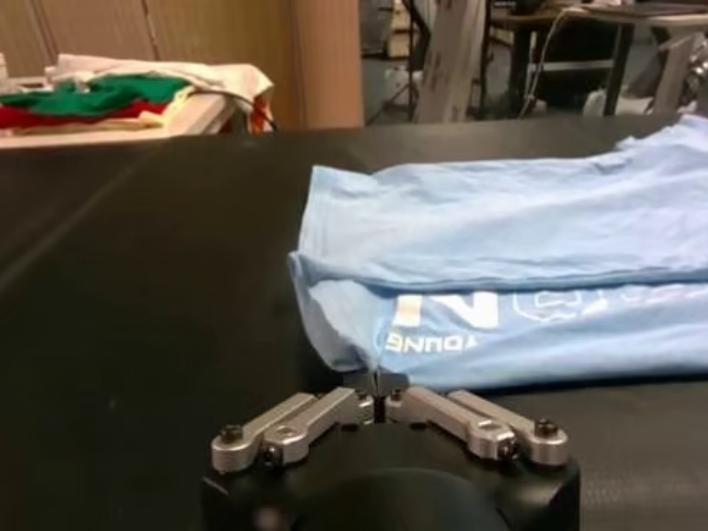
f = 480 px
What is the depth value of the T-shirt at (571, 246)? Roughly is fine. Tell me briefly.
Roughly 12 in from the viewpoint.

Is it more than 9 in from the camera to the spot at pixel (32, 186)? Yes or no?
Yes.

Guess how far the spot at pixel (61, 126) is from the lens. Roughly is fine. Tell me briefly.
26 in.

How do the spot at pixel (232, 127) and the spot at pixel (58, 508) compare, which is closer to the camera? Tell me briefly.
The spot at pixel (58, 508), by the look of it.

